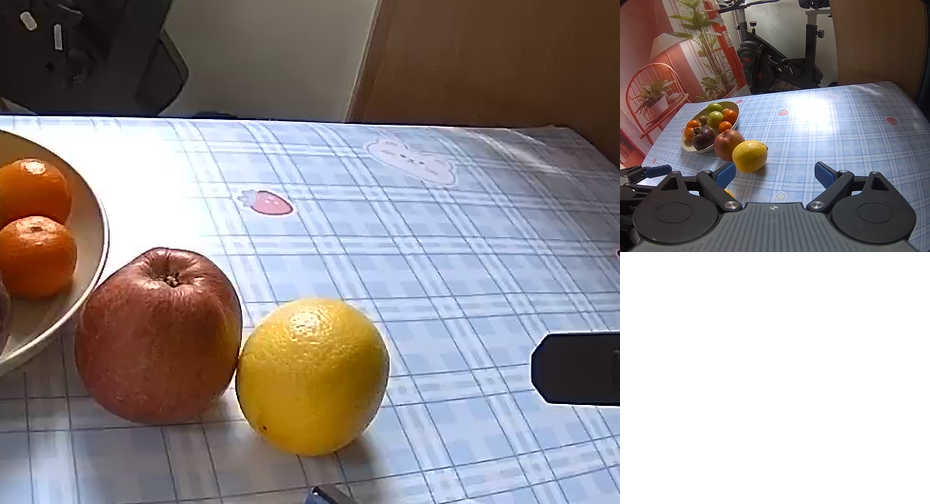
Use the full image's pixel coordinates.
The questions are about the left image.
range to the lemon at x=313, y=375 (millimetres): 235
pixel x=568, y=481 observed depth (millimetres): 293
depth order pixel x=9, y=57 vs the red apple at x=156, y=337 - farther: pixel x=9, y=57
deeper of pixel x=181, y=258 and pixel x=267, y=114: pixel x=267, y=114
pixel x=22, y=110 depth from viewpoint (millimetres): 1170
closer to camera (pixel x=21, y=73 vs pixel x=365, y=414): pixel x=365, y=414
direct distance the lemon at x=313, y=375–the red apple at x=156, y=337 (millimetres): 54
